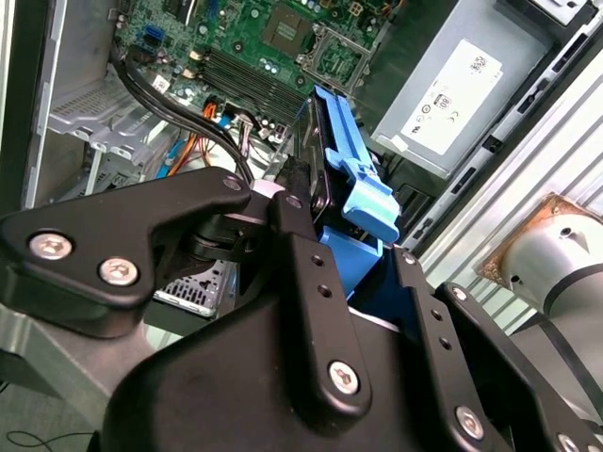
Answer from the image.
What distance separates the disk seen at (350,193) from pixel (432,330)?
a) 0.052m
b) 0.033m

a

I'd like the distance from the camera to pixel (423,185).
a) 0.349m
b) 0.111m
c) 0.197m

a

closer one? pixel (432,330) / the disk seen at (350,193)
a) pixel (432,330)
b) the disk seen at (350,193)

a

